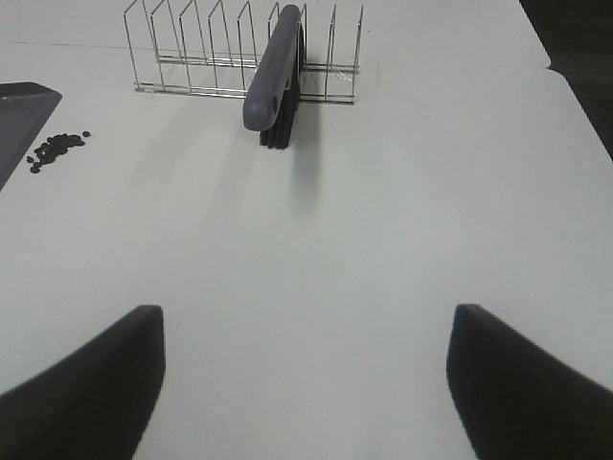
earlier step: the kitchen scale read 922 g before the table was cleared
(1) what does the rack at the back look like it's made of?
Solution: it looks like it's made of metal wire.
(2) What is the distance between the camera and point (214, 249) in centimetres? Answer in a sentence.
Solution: The camera depth at point (214, 249) is 47.0 cm.
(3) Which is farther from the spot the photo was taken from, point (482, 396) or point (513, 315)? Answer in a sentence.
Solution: Between point (482, 396) and point (513, 315), the greater distance from the camera belongs to point (513, 315).
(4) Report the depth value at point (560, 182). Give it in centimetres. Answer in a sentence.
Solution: Measured from the camera, point (560, 182) is 54.2 cm away.
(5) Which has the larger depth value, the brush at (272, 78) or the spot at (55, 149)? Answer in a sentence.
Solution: Between the brush at (272, 78) and the spot at (55, 149), the more distant from the lens is the spot at (55, 149).
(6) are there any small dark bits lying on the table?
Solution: yes, over on the left
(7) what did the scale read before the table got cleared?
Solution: the scale read 922 g.
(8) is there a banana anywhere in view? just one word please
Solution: no
